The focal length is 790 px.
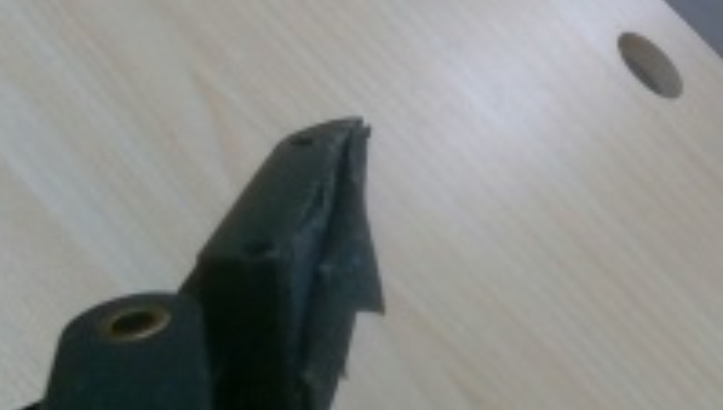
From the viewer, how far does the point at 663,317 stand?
323 millimetres

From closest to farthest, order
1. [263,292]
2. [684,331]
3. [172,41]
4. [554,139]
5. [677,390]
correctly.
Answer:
[263,292] → [172,41] → [677,390] → [684,331] → [554,139]

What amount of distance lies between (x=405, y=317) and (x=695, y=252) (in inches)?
6.77

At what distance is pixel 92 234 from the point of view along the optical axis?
22.9 cm

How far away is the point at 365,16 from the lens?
334 millimetres

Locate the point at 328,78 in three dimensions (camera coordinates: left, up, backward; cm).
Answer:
(1.2, 4.9, -30.4)

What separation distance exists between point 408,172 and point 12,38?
0.136 m

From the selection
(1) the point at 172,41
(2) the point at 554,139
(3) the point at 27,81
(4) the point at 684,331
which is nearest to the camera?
(3) the point at 27,81

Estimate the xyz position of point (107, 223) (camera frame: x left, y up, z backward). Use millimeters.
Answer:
(69, -4, -233)

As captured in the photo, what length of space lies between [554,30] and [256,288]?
0.363m

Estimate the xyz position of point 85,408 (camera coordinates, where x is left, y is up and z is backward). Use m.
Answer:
(0.019, -0.014, -0.062)

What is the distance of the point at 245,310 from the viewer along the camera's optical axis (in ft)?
0.241

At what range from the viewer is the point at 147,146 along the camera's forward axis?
251mm

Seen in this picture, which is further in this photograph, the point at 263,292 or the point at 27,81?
the point at 27,81

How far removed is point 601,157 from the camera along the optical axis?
362 millimetres

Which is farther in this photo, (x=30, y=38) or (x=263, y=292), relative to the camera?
(x=30, y=38)

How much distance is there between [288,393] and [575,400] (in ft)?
0.733

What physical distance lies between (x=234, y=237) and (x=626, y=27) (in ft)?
1.384

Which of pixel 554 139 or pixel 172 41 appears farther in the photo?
pixel 554 139

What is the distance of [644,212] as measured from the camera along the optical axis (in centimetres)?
35.6

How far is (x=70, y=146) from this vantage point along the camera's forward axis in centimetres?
23.9

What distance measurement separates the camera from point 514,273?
0.295 metres

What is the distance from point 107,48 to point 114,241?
0.070 meters
